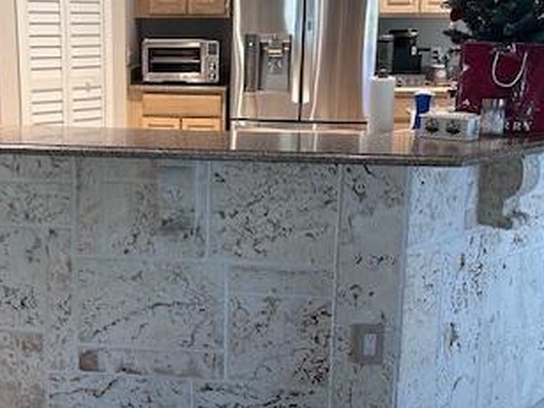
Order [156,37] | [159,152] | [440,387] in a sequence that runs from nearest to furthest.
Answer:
[159,152] < [440,387] < [156,37]

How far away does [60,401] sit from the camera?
7.96 ft

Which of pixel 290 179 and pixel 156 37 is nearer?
pixel 290 179

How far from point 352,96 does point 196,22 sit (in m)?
1.44

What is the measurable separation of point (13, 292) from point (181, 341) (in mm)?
551

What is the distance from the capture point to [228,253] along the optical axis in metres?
2.31

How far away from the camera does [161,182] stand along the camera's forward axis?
222 cm

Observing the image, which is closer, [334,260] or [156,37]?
[334,260]

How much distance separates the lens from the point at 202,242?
230cm

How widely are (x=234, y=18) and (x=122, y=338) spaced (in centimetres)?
322

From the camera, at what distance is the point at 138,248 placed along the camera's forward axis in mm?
2301

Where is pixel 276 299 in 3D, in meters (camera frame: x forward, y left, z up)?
(2.34, -0.01, -0.29)

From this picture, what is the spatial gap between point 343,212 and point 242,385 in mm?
628

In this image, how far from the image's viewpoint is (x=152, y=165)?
2223mm

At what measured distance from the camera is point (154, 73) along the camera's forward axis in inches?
209

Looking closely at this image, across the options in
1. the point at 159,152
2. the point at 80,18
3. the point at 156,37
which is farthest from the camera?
the point at 156,37

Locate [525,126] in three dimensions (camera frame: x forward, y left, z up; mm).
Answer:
(2601, -820, 257)

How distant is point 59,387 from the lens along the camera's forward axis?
2.41 m

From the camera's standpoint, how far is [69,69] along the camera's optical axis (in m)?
4.83

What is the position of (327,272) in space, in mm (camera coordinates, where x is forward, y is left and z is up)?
(2323, -161, -204)

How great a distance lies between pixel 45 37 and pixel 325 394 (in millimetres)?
3217

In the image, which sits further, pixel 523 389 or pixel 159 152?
pixel 523 389

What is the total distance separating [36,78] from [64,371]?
2772 millimetres
